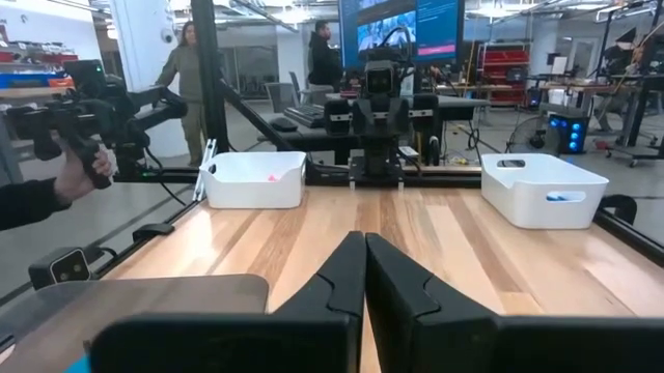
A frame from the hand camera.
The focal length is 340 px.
Operator: Tell me the distance from the camera to pixel <496, 333>.
Robot: About 3.5 centimetres
Operator: Camera distance of pixel <478, 79>?
Robot: About 459.5 centimetres
Operator: How far away from the viewer does pixel <349, 39> sit?
Robot: About 134.2 centimetres
Operator: Pixel <286, 278> and pixel <565, 120>: distance?
Robot: About 452.3 centimetres
Operator: i need the depth for pixel <266, 220>
Robot: About 60.1 centimetres
